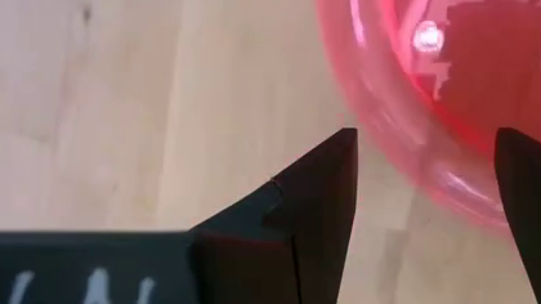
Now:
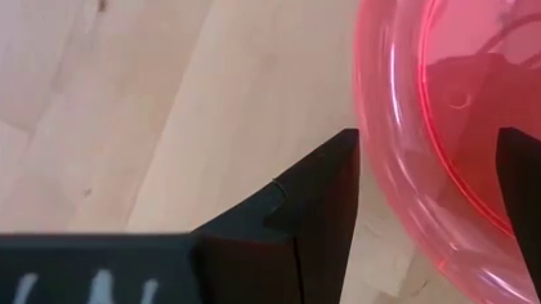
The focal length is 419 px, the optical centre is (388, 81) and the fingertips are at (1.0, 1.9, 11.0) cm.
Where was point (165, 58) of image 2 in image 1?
[154, 56]
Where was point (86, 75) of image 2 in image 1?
[89, 83]
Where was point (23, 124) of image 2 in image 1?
[44, 135]
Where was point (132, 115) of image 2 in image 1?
[137, 114]
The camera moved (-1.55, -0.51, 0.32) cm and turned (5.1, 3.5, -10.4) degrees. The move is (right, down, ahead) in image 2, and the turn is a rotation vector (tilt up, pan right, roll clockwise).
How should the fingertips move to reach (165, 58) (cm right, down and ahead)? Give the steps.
In image 1: (154, 56)
Lens distortion: small
Corrected for the turn = (154, 56) rotated by (-5.1, -3.5, 10.4) degrees = (126, 47)
Shift in x = 126 − 165 = -39 px
Pixels from centre = 126 − 388 = -262 px
Depth = (focal length × move right − pixels from centre × move ahead) ÷ shift = (419 × (-1.55) − (-262) × 0.32) ÷ (-39) = (-649.45 − (-83.84)) ÷ (-39) = -565.61 ÷ (-39) = 14.5 cm
Right of the camera = (x − centre x) × depth ÷ focal length = (165 − 388) × 14.5 ÷ 419 = -7.7 cm
Down from the camera = (y − centre y) × depth ÷ focal length = (58 − 81) × 14.5 ÷ 419 = -0.8 cm
From the fingertips = (right, down, depth) − fingertips = (-7.7, -0.8, 14.5) − (1.0, 1.9, 11.0) = (-8.7, -2.7, 3.5) cm
Between the fingers? no
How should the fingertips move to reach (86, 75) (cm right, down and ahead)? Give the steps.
In image 1: (89, 83)
Lens distortion: small
Corrected for the turn = (89, 83) rotated by (-5.1, -3.5, 10.4) degrees = (51, 62)
Shift in x = 51 − 86 = -35 px
Pixels from centre = 51 − 388 = -337 px
Depth = (focal length × move right − pixels from centre × move ahead) ÷ shift = (419 × (-1.55) − (-337) × 0.32) ÷ (-35) = (-649.45 − (-107.84)) ÷ (-35) = -541.61 ÷ (-35) = 15.5 cm
Right of the camera = (x − centre x) × depth ÷ focal length = (86 − 388) × 15.5 ÷ 419 = -11.2 cm
Down from the camera = (y − centre y) × depth ÷ focal length = (75 − 81) × 15.5 ÷ 419 = -0.2 cm
From the fingertips = (right, down, depth) − fingertips = (-11.2, -0.2, 15.5) − (1.0, 1.9, 11.0) = (-12.2, -2.1, 4.5) cm
Between the fingers? no
